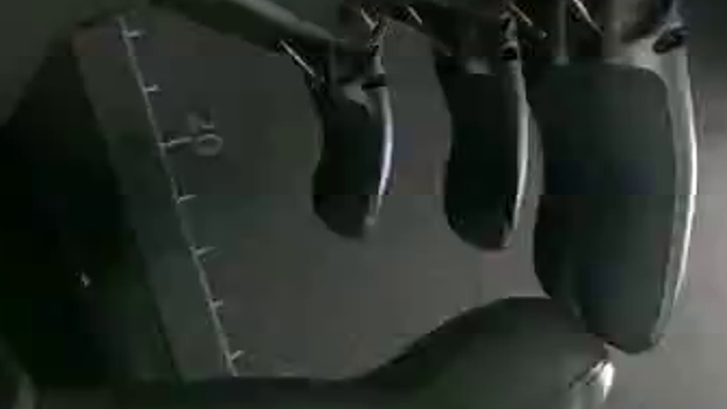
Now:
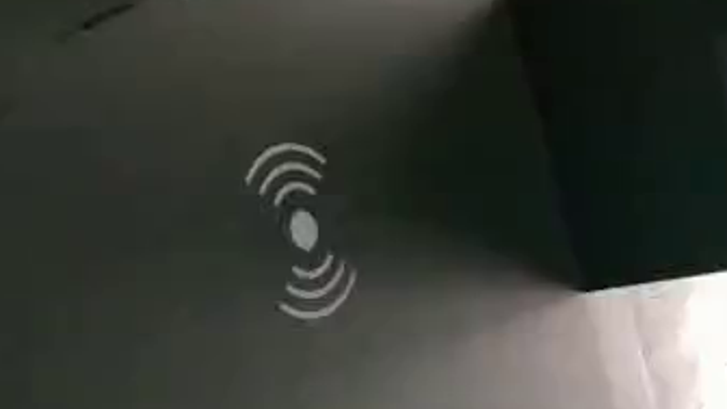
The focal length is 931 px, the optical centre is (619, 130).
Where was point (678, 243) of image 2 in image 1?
out of view
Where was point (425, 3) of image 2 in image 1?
out of view
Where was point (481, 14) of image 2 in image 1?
out of view
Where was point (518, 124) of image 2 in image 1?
out of view
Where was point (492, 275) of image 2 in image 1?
out of view
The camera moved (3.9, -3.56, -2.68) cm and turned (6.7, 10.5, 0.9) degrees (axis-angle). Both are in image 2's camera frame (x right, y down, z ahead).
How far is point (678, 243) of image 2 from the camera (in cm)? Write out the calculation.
Same point in image 1: out of view, so can't triangulate
Estimated depth ≈ 40.8 cm
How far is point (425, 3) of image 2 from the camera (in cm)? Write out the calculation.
Same point in image 1: out of view, so can't triangulate
Estimated depth ≈ 37.2 cm
